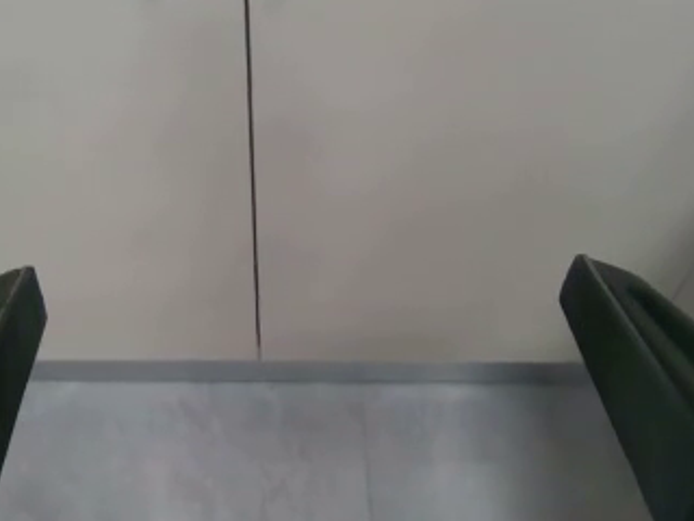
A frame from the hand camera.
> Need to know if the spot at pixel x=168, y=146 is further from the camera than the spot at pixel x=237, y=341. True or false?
False
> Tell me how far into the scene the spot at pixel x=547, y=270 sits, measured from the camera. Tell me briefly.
Measured from the camera, the spot at pixel x=547, y=270 is 29.3 in away.
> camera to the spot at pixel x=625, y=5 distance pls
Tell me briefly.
Seen from the camera, the spot at pixel x=625, y=5 lies at a depth of 21.6 in.
